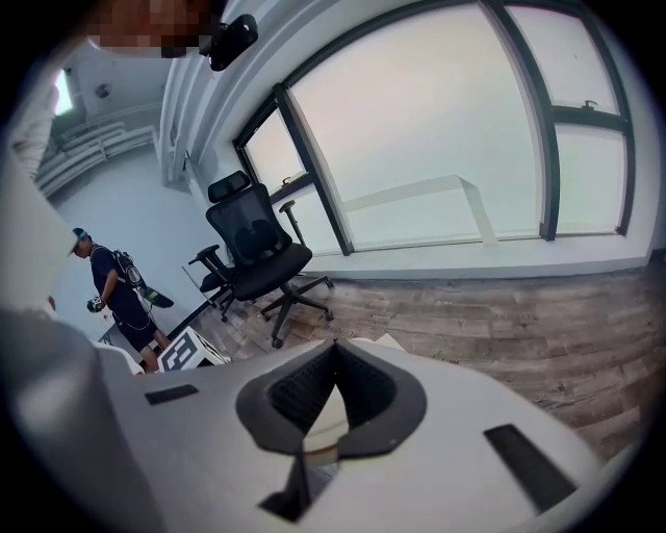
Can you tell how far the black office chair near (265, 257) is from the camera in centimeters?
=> 124
